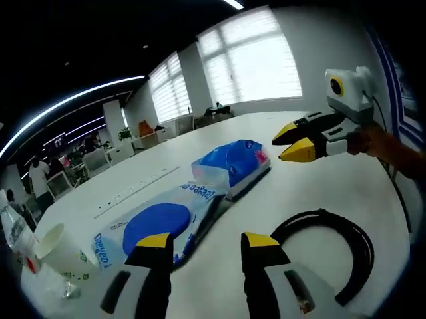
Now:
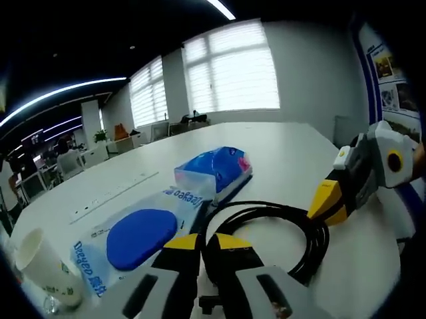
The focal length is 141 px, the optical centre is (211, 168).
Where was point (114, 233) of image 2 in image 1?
[131, 226]
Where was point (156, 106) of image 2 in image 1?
[179, 101]
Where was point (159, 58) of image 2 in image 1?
[175, 53]
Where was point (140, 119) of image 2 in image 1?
[163, 114]
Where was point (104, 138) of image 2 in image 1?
[128, 135]
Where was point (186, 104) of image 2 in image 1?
[208, 96]
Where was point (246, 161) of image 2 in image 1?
[264, 153]
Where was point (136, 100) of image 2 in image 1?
[157, 97]
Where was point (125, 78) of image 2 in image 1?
[143, 76]
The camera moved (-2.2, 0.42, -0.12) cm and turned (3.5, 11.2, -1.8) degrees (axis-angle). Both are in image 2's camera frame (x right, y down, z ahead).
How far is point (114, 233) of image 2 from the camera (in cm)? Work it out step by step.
In image 1: (131, 226)
Lens distortion: too large to triangulate
Estimated depth ≈ 14.2 cm
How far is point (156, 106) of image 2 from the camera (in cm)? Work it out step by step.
In image 1: (179, 101)
Lens distortion: too large to triangulate
Estimated depth ≈ 346.8 cm
